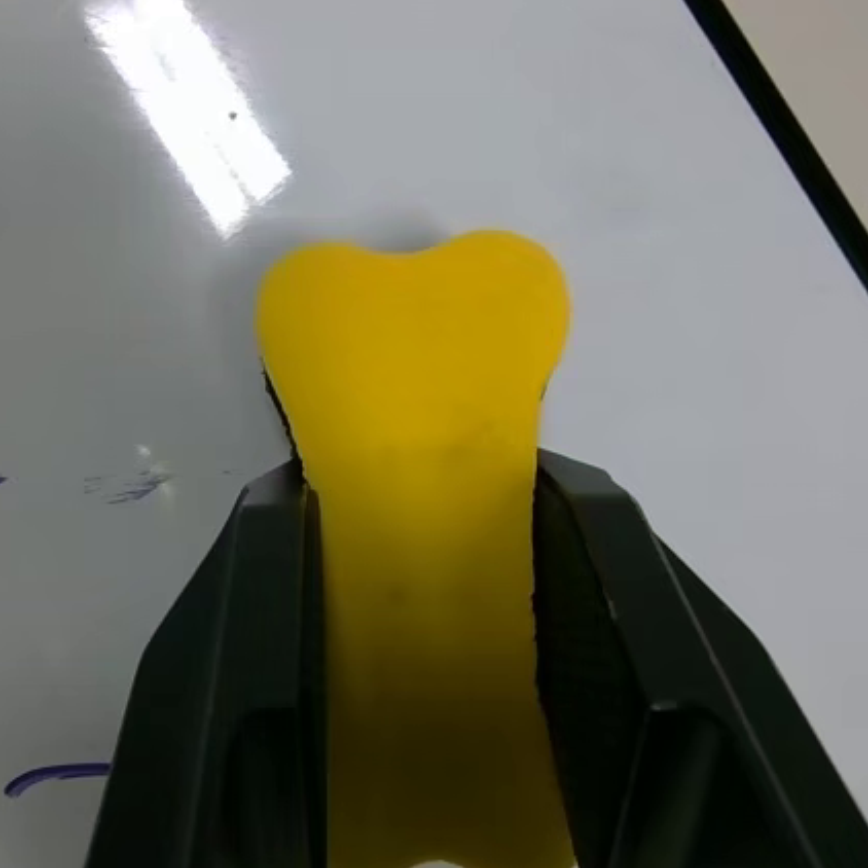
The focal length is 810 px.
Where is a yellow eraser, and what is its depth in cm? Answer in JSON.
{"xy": [410, 360], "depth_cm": 8.4}
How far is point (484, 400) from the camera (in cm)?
8.3
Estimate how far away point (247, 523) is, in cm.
7.9
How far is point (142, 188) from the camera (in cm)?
9.8
